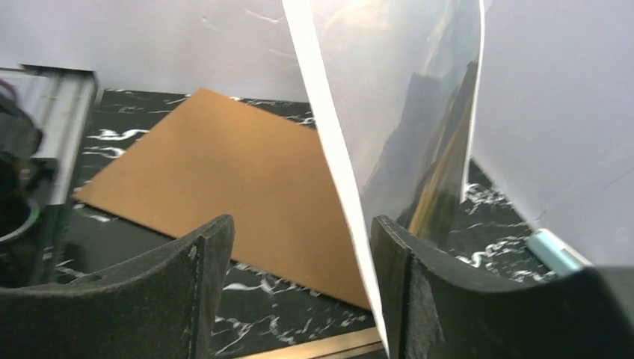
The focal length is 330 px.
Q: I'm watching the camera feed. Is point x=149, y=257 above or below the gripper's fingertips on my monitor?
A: below
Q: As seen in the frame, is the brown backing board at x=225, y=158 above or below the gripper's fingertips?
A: above
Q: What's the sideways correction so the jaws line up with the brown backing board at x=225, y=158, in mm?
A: left: 127 mm
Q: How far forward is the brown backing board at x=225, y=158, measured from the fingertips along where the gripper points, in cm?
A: ~25.9 cm
